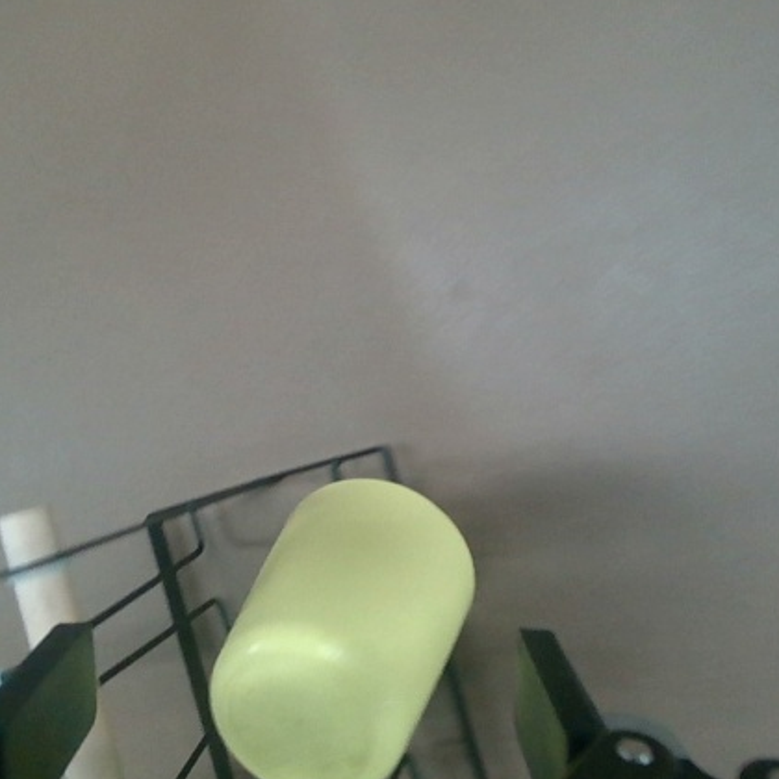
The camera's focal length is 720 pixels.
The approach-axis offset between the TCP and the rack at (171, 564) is 19.8 cm.
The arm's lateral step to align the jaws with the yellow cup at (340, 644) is 0.7 cm right.
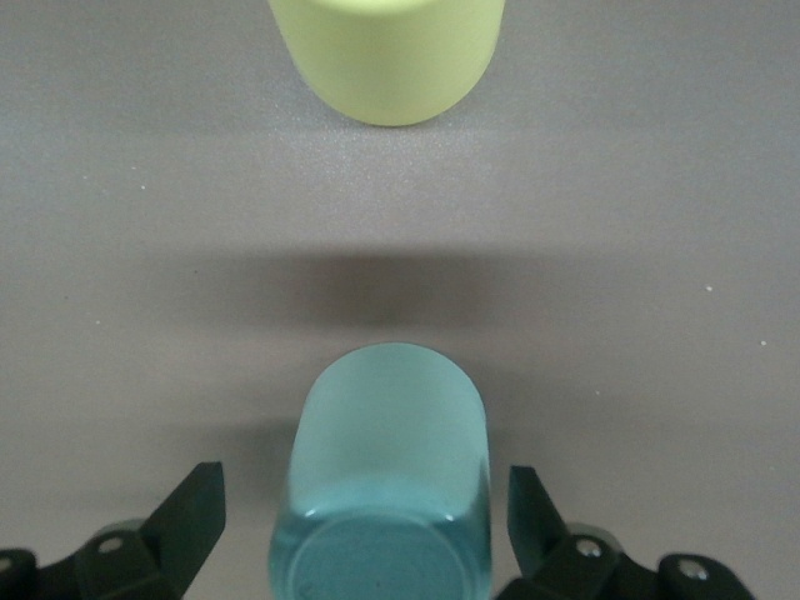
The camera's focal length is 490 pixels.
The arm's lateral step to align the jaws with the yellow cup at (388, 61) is 0.7 cm right.
